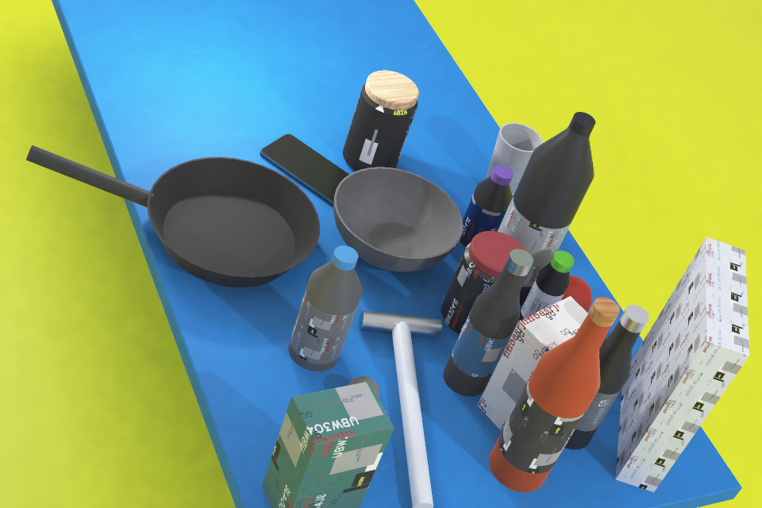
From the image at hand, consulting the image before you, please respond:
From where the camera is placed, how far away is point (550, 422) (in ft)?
4.681

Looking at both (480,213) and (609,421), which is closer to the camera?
(609,421)

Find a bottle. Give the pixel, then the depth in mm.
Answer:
[548,284], 1670 mm

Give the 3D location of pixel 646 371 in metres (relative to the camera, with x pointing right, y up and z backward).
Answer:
(0.348, -0.154, -1.600)

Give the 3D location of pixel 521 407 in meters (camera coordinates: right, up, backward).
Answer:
(0.168, -0.183, -1.453)

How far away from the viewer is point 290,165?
1.843 meters

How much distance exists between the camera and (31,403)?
2.159 meters

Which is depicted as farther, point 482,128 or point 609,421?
point 482,128

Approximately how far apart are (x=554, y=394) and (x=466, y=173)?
0.630m

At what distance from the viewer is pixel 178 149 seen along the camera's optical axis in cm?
181.6

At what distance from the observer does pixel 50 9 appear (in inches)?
118.18

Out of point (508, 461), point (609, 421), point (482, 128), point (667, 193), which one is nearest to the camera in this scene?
point (508, 461)

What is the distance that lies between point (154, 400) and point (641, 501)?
1008 mm

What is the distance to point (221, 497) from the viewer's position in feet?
6.963

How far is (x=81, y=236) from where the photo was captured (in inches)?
97.65

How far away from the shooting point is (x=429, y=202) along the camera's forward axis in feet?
5.942

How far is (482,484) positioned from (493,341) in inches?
7.00

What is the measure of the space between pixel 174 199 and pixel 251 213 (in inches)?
4.37
